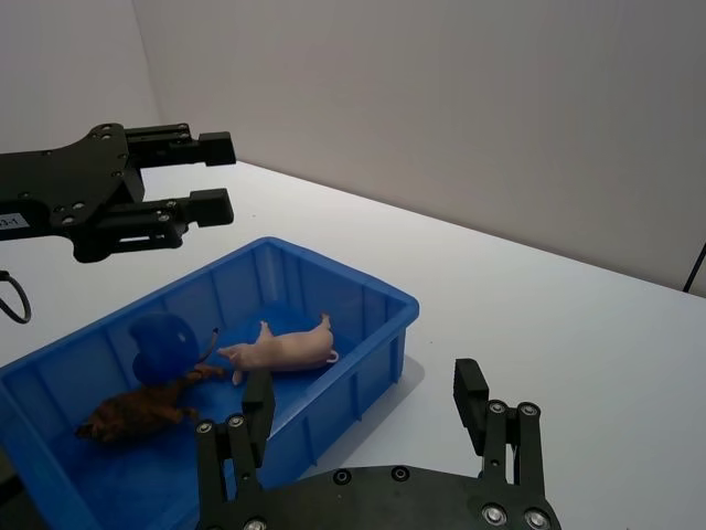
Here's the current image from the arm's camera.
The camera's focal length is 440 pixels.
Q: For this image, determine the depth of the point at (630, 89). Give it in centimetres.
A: 40.0 centimetres
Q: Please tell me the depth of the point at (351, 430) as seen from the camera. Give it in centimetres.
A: 31.9 centimetres
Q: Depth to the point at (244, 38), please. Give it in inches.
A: 26.2 inches
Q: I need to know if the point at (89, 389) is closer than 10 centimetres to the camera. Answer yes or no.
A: no
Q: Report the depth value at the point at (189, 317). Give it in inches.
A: 14.5 inches
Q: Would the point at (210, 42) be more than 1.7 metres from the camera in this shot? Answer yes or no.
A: no
